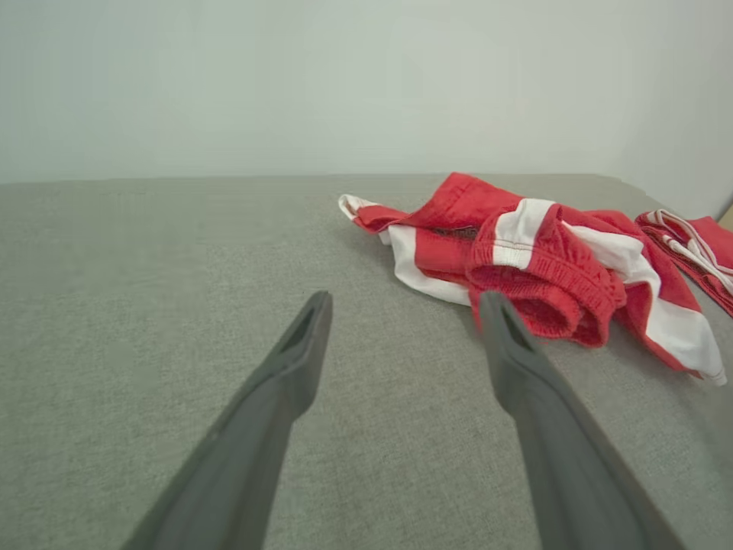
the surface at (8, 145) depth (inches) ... 17
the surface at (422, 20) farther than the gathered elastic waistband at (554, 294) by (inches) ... 11
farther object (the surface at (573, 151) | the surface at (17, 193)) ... surface at (573, 151)
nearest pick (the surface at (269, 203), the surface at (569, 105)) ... surface at (269, 203)
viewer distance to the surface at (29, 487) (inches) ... 6
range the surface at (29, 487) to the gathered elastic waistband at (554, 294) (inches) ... 11
